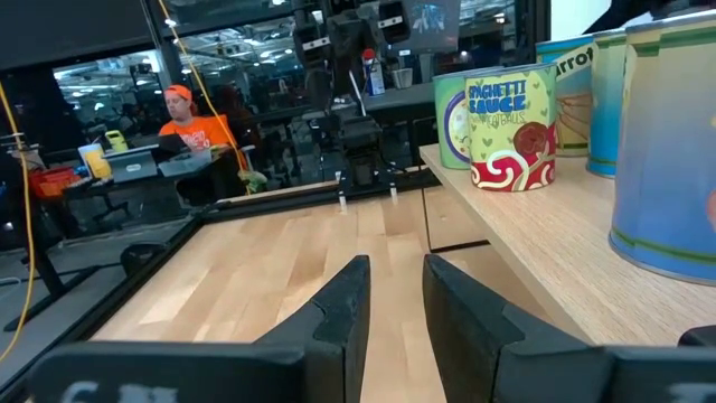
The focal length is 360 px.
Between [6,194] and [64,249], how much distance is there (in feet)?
6.538

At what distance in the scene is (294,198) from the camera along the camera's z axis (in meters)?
0.828

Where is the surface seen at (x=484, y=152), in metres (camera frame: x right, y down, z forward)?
(0.093, -0.039, 0.271)

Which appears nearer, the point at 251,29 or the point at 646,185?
the point at 646,185

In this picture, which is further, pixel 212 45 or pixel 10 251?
pixel 10 251

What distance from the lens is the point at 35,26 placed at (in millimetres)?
2917

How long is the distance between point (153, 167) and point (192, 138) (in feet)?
1.322

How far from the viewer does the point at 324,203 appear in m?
0.790

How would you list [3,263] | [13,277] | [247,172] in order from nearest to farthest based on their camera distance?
[247,172] < [13,277] < [3,263]

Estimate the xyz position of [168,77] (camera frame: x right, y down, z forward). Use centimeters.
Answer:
(-174.1, -114.9, 324.1)

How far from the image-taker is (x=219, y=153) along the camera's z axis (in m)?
2.258

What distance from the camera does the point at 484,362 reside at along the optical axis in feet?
0.208

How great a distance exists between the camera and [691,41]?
12.4 cm

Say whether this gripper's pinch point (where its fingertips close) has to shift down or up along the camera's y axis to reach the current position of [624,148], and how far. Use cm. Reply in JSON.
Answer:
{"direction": "up", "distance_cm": 4.5}

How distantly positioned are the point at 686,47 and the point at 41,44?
414.0 cm

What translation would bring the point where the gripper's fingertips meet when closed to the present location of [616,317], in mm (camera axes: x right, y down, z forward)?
(88, 24, 28)

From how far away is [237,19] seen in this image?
3.264 m

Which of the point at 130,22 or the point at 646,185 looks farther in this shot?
the point at 130,22

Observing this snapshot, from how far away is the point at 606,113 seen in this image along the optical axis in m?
0.255

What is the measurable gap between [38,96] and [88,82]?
41.3 centimetres

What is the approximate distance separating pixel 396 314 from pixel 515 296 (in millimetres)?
130

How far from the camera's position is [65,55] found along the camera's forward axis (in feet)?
9.877

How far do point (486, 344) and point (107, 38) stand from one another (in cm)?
398.2

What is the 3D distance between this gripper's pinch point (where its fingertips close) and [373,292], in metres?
0.344

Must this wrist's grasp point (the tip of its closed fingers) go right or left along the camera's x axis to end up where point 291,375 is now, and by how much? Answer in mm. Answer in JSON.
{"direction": "left", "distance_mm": 17}

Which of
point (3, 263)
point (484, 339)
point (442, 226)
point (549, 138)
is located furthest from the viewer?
point (3, 263)

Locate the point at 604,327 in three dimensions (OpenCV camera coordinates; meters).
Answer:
(0.091, 0.046, 0.134)
